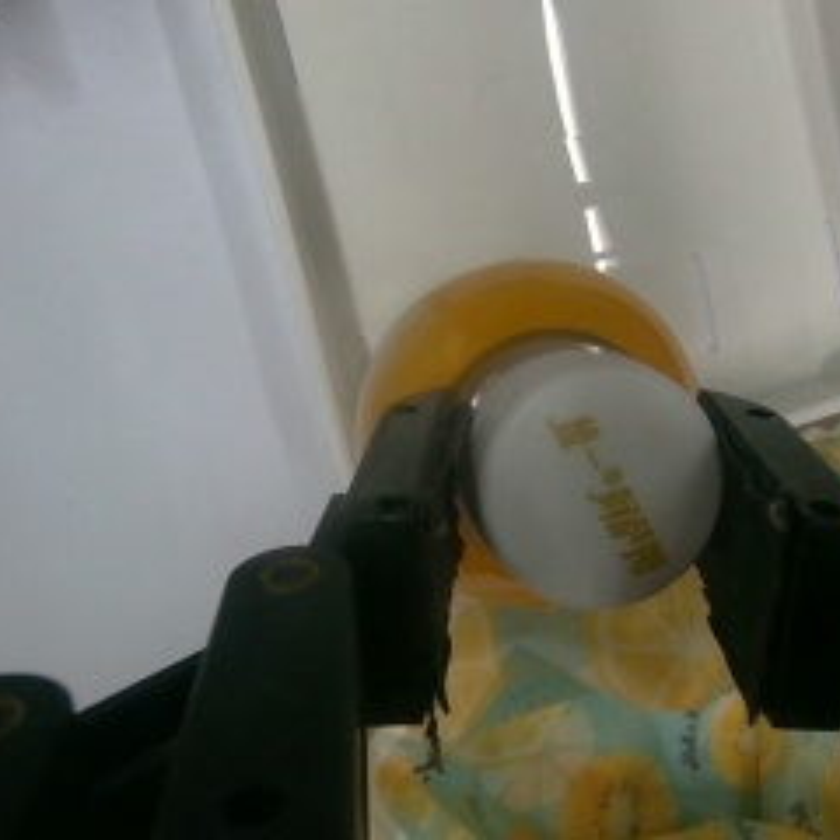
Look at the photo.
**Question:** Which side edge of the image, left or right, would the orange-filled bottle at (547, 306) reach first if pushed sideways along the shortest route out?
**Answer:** right

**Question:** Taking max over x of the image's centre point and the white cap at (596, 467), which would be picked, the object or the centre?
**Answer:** the object

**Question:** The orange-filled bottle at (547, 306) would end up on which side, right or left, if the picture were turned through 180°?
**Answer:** left

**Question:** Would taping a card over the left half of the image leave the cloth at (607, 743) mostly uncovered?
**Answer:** yes

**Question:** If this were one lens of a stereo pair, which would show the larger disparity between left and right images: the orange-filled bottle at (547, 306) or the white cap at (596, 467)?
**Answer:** the white cap

